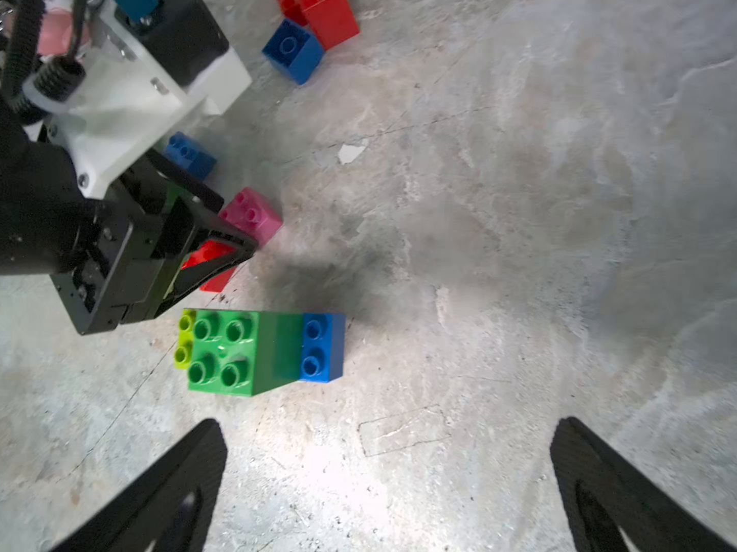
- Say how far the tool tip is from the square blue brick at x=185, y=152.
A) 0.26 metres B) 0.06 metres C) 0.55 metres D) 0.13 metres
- A
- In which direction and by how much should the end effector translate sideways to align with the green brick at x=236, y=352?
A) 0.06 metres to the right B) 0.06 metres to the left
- B
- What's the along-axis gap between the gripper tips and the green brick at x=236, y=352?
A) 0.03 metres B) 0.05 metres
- B
